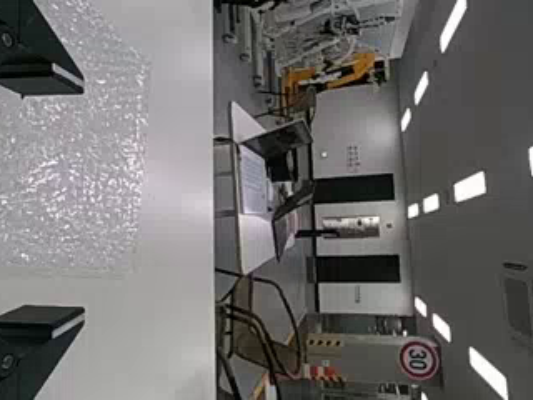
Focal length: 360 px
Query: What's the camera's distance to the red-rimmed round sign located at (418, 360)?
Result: Approximately 4.24 m
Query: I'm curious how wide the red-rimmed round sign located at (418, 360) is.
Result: Approximately 0.43 m
